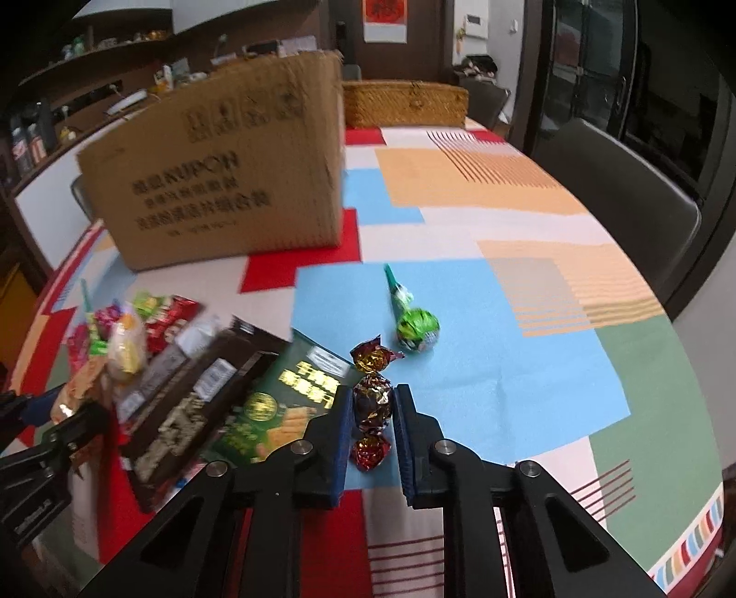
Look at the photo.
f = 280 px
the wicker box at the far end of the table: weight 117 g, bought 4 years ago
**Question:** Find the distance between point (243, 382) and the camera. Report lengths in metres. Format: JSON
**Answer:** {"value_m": 0.128}

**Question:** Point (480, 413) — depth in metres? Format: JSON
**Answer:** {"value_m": 0.141}

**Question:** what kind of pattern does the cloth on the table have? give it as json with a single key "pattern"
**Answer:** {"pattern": "multicolored patchwork blocks with some striped areas"}

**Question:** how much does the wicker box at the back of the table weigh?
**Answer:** the wicker box weighs 117 g.

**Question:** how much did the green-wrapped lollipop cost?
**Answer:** i can't tell the price of the lollipop from the photo.

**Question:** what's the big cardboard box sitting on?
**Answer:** the table with the colorful tablecloth

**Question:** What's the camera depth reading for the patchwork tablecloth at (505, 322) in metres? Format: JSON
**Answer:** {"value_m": 0.178}

